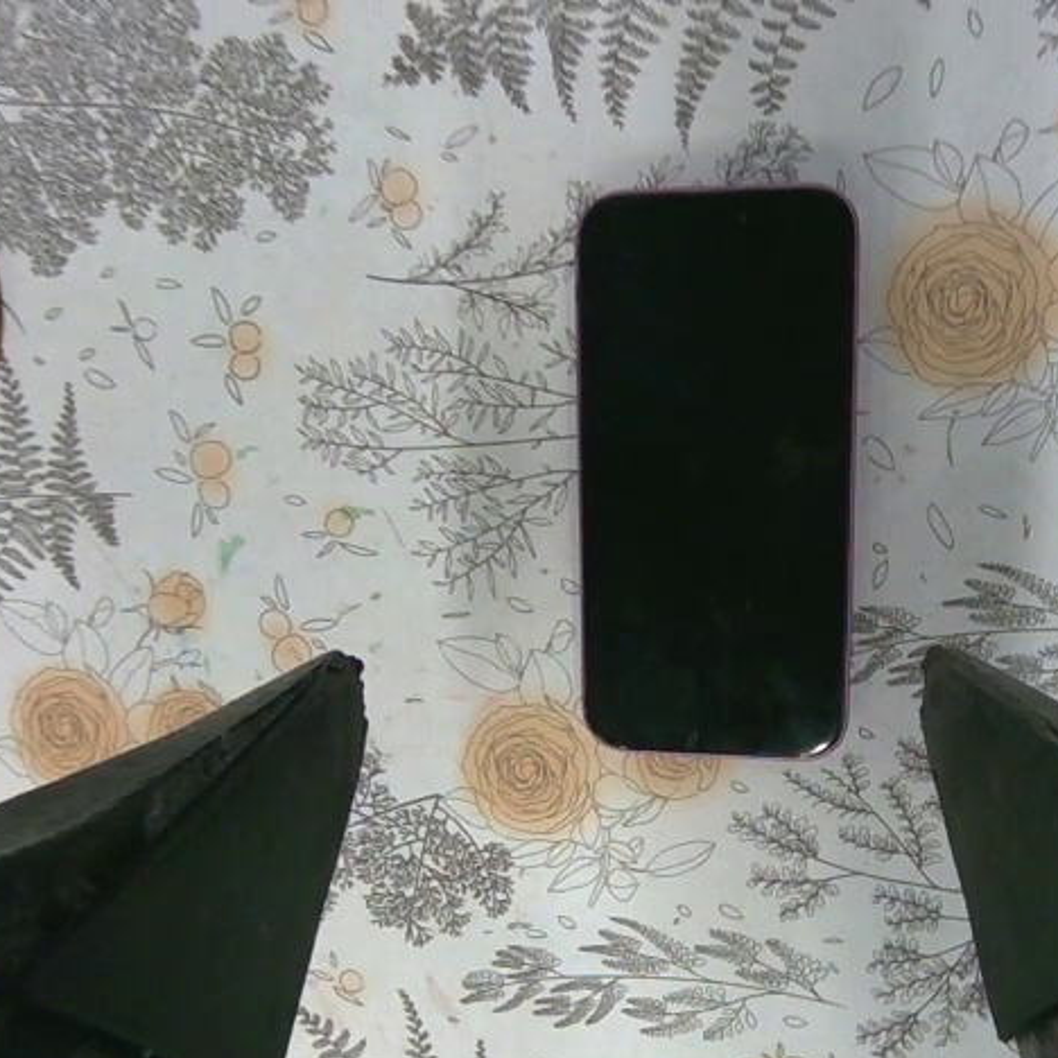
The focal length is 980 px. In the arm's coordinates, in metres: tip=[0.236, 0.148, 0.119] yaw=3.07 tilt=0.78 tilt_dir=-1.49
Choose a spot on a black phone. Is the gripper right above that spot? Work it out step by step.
Black phone: pixel (713, 270)
Where the gripper would land: (710, 580)
Error right in the picture: about 0.000 m
Error up in the picture: about 0.078 m
Picture right, in the arm's axes = (cos(yaw), sin(yaw)) = (cos(3.07), sin(3.07)) = (-0.997, 0.072)
Picture up, in the arm's axes = (-sin(yaw), cos(yaw)) = (-0.072, -0.997)
Move = error right * picture right + error up * picture up = 0.000 * (-0.997, 0.072) + 0.078 * (-0.072, -0.997) = (-0.006, -0.078) m
New position = tip + move = (0.236, 0.148) + (-0.006, -0.078) = (0.230, 0.070) m
Length of the move = sqrt((-0.006)^2 + (-0.078)^2) = 0.078 m
Lined up (within 0.02 m)? 0.078 >= 0.02, so no
